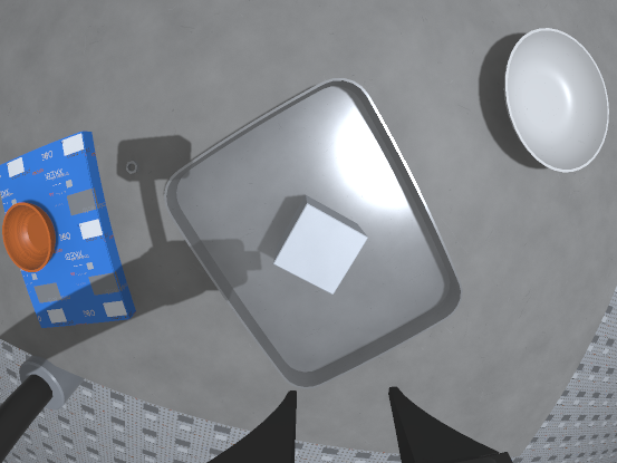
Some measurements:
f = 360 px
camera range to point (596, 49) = 12.9 inches
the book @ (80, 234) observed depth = 13.6 inches
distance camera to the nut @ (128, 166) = 13.7 inches
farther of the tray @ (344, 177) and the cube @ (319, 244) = The tray
